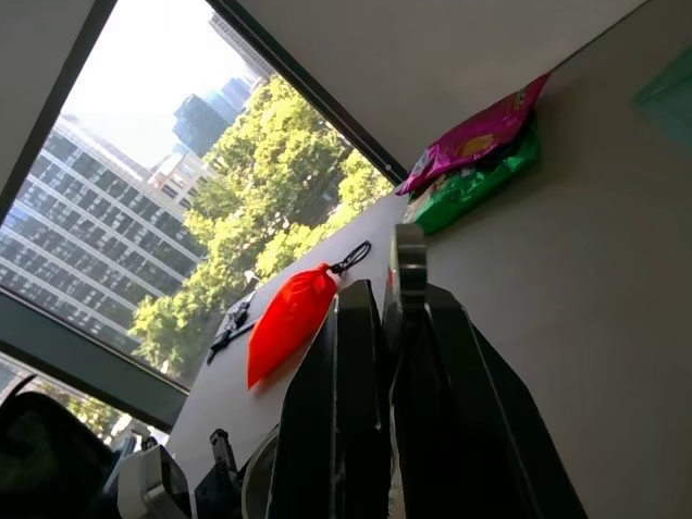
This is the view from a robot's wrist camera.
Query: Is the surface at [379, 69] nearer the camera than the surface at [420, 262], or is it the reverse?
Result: surface at [420, 262]
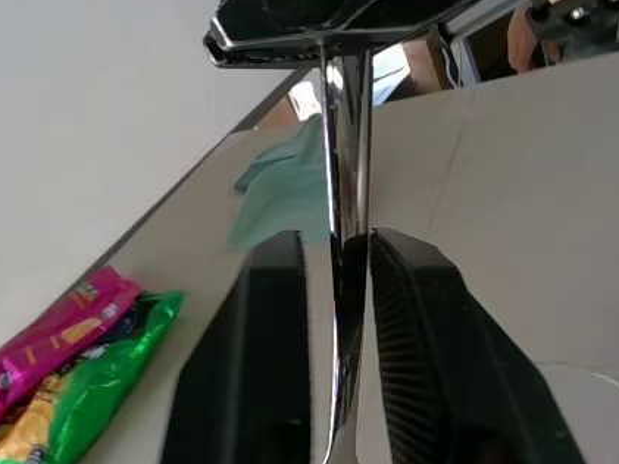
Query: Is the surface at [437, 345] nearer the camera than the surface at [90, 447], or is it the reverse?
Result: surface at [437, 345]
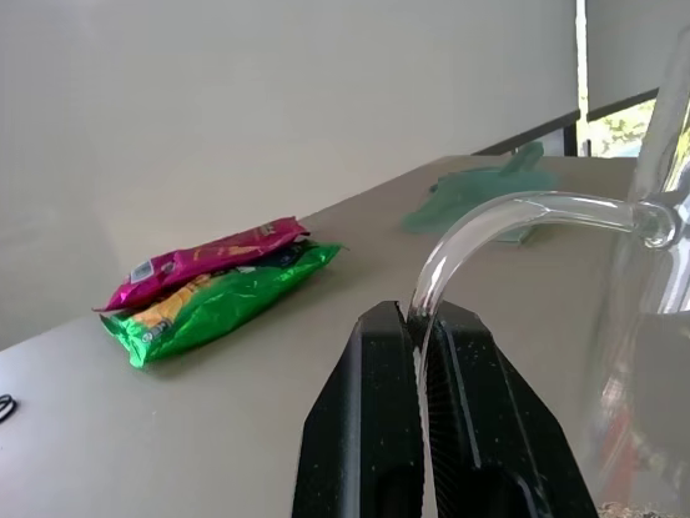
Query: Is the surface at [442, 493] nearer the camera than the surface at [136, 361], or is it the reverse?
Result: surface at [442, 493]
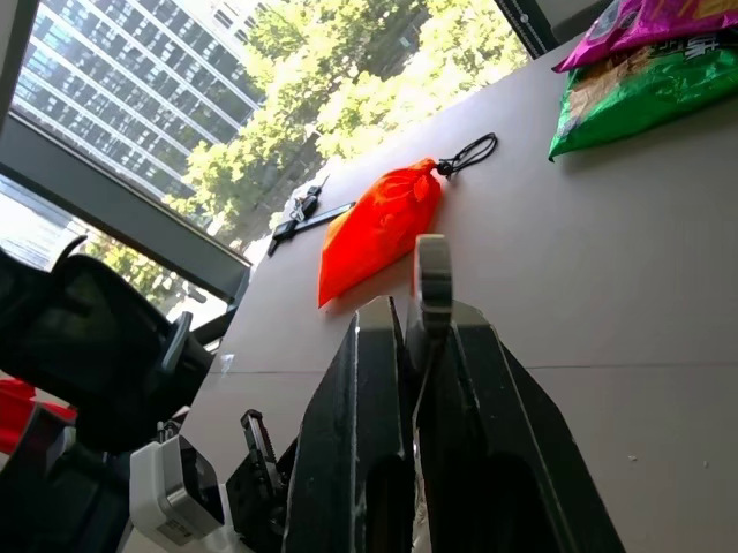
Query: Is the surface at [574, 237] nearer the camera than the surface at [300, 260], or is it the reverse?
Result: surface at [574, 237]
